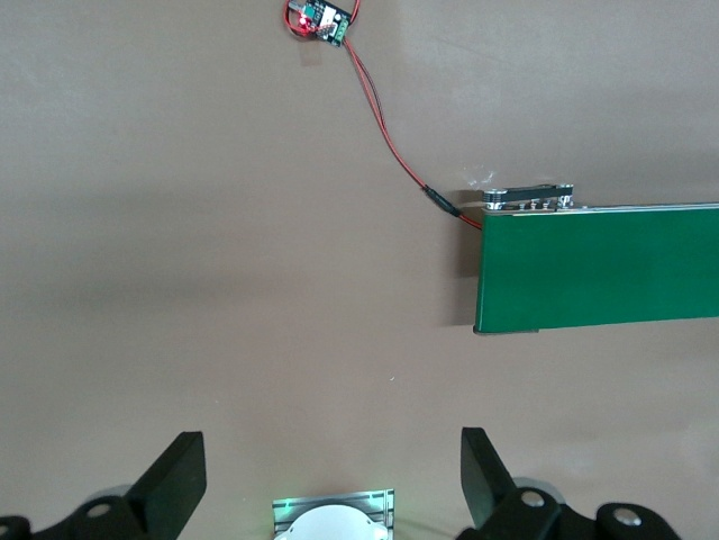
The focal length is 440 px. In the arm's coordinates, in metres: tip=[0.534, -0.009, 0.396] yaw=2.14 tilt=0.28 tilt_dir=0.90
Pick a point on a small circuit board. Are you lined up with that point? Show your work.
Small circuit board: at (322, 19)
Where the gripper would land: (322, 212)
Offset right in the picture: about 0.012 m
Offset up in the picture: about 0.211 m
Picture right, in the arm's axes = (cos(yaw), sin(yaw)) = (cos(2.14), sin(2.14)) = (-0.539, 0.842)
Picture up, in the arm's axes = (-sin(yaw), cos(yaw)) = (-0.842, -0.539)
Move = offset right * picture right + offset up * picture up = 0.012 * (-0.539, 0.842) + 0.211 * (-0.842, -0.539) = (-0.184, -0.104) m
Goal = tip + move = (0.534, -0.009) + (-0.184, -0.104) = (0.350, -0.113) m
Length of the move = sqrt((-0.184)^2 + (-0.104)^2) = 0.211 m
Lined up (within 0.02 m)? 0.211 >= 0.02, so no
